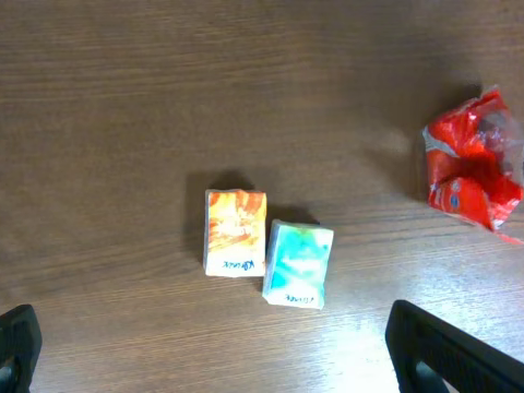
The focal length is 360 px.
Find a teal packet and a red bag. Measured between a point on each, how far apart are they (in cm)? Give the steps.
Teal packet: pixel (300, 240), depth ≈ 31.3 cm
Red bag: pixel (473, 138), depth ≈ 31.1 cm
Offset across the image ≈ 17.8 cm
Depth offset = 31.3 - 31.1 = 0.2 cm
Straight-line distance = sqrt(offset across the image^2 + depth offset^2) = sqrt(17.8^2 + 0.2^2) = 17.8 cm
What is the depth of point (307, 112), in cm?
34.1
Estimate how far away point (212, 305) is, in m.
0.340
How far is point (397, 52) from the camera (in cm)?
34.7
